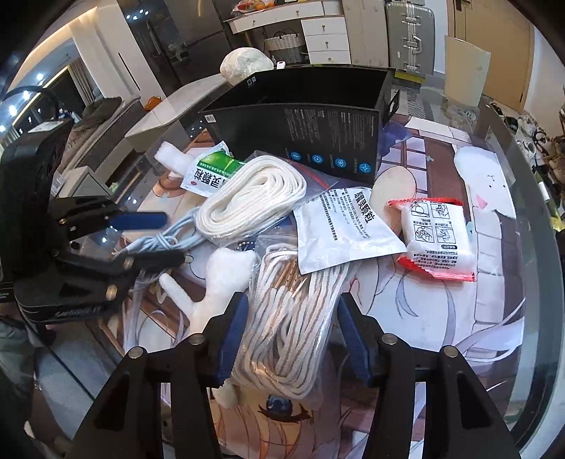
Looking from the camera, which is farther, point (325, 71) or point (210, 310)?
point (325, 71)

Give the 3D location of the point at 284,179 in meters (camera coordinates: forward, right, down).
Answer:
(0.166, -0.007, -0.052)

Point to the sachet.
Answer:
[208,173]

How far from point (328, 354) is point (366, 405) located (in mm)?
43

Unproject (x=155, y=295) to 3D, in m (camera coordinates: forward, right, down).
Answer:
(0.168, -0.128, 0.047)

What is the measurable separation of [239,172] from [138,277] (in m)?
0.115

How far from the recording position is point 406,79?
110.1 centimetres

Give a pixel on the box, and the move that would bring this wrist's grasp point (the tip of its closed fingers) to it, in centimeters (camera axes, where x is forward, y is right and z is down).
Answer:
(300,141), offset (3.1, 0.5, -11.9)

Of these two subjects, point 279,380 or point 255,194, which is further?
point 255,194

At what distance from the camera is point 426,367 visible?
0.060m

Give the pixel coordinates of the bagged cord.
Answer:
(297,318)

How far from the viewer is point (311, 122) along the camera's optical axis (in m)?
0.140

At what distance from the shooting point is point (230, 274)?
0.465ft

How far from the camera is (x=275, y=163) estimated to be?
171mm

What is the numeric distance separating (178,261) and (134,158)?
1.830 metres

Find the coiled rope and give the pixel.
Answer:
[252,198]

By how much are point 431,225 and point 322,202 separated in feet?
0.263

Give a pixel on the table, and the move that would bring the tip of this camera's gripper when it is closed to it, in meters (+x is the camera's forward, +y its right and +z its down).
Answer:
[441,335], offset (-0.021, 0.097, 0.023)

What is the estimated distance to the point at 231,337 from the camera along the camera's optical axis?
0.282ft

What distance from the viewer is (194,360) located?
0.063 m

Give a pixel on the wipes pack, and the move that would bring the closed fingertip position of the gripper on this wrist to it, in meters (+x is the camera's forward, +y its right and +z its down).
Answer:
(436, 240), offset (-0.012, 0.091, -0.039)

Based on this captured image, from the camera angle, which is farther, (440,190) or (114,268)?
(440,190)

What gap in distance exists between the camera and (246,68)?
0.367m
